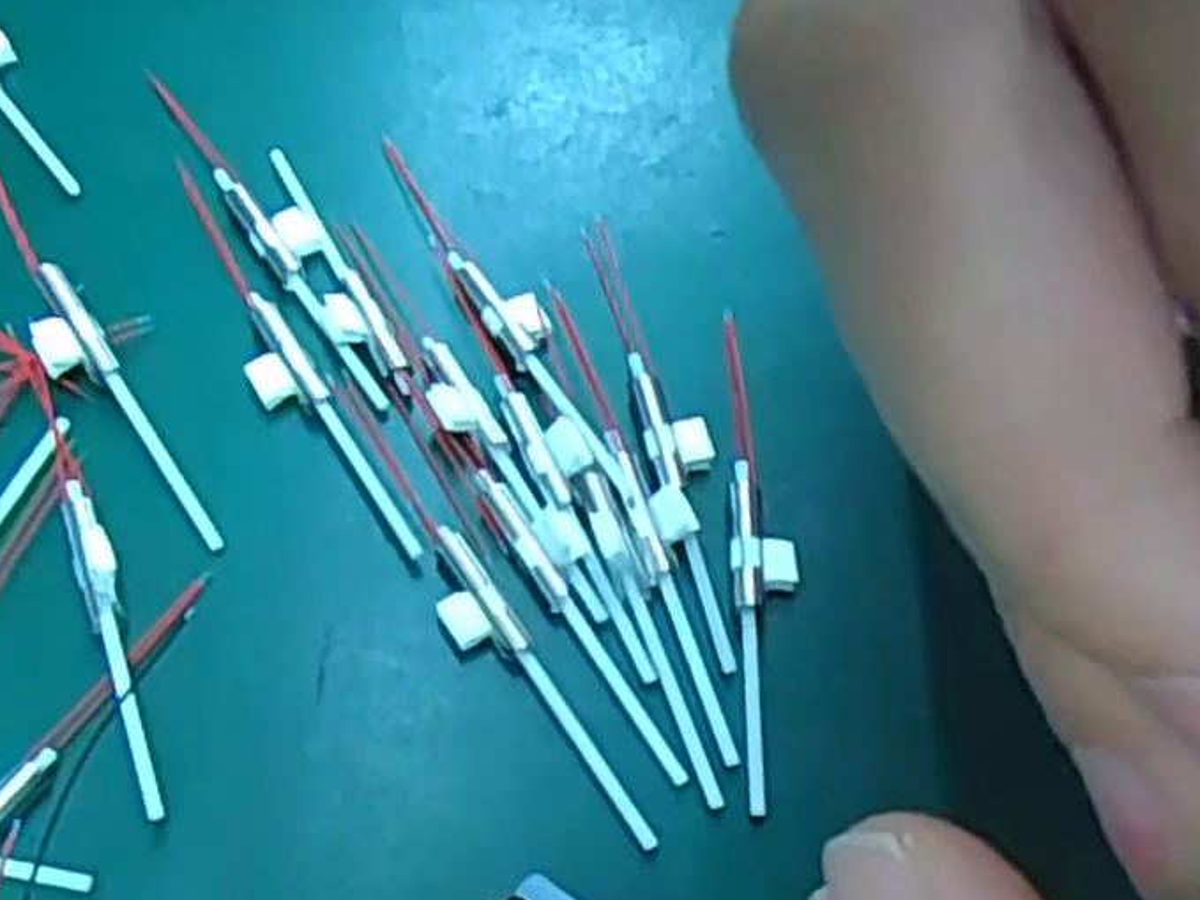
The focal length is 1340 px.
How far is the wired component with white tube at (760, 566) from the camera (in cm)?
21.8
